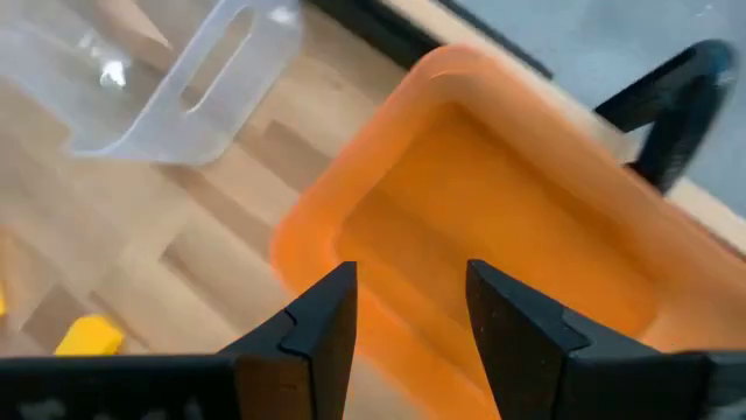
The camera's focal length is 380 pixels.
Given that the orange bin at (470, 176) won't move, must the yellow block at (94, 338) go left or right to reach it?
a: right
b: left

a

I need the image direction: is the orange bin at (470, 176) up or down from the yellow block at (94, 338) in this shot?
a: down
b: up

b

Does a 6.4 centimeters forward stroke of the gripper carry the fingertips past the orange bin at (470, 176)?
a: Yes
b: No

b

